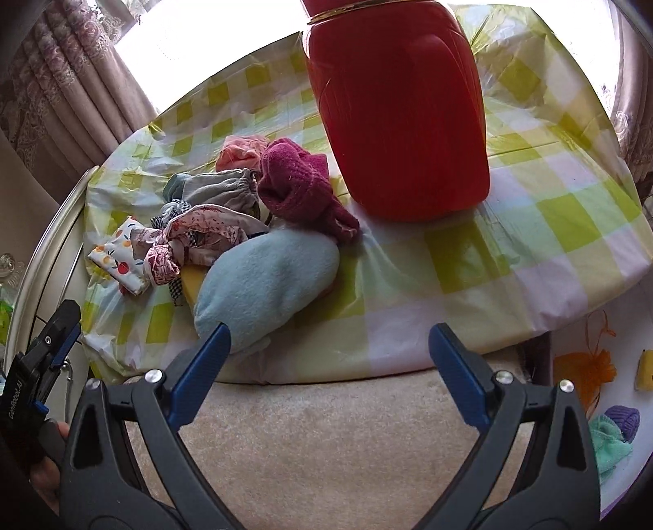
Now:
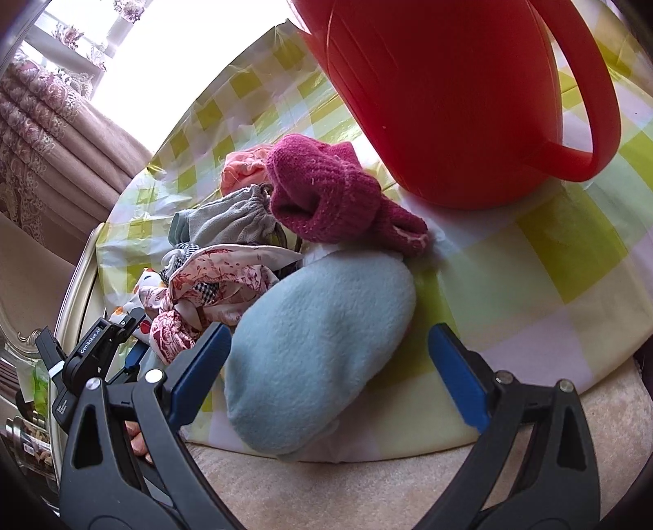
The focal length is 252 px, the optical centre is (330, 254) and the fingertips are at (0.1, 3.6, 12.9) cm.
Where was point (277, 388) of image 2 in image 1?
[236, 301]
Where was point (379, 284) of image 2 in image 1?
[315, 251]
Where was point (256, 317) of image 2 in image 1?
[231, 256]
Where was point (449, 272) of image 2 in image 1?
[366, 256]
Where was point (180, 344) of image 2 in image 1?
[170, 267]
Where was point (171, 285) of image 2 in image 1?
[169, 227]
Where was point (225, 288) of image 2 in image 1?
[209, 238]
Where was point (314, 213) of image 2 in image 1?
[285, 199]
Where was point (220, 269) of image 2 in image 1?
[209, 223]
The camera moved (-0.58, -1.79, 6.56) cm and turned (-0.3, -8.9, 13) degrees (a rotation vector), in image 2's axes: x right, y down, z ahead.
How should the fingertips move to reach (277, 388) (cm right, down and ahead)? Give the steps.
Same point in image 1: (236, 301)
Lens distortion: too large to triangulate
Depth by eye ≈ 9.6 cm
Right of the camera ≈ -2.3 cm
Down from the camera ≈ 5.8 cm
Offset = (right, down, depth) - fingertips = (-2.3, 5.8, 9.6) - (0.1, 3.6, 12.9) = (-2.4, 2.2, -3.3) cm
Would the fingertips close on that exact spot? maybe
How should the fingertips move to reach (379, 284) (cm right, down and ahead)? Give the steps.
Same point in image 1: (315, 251)
Lens distortion: small
Without the rotation = (315, 251) rotated by (0.3, 8.9, -13) degrees = (353, 249)
Disparity in y = 249 - 284 = -35 px
Pixels from centre = 249 - 254 = -5 px
Depth = (focal length * move down - pixels from centre * move ahead) / disparity = (252 * (-1.79) - (-5) * 6.56) / (-35) = (-451.08 - (-32.8)) / (-35) = -418.28 / (-35) = 12.0 cm
Right of the camera = (x - centre x) * depth / focal length = (379 - 330) * 12.0 / 252 = 2.3 cm
Down from the camera = (y - centre y) * depth / focal length = (284 - 254) * 12.0 / 252 = 1.4 cm
Offset = (right, down, depth) - fingertips = (2.3, 1.4, 12.0) - (0.1, 3.6, 12.9) = (2.2, -2.2, -0.9) cm
Would the fingertips close on that exact spot? no
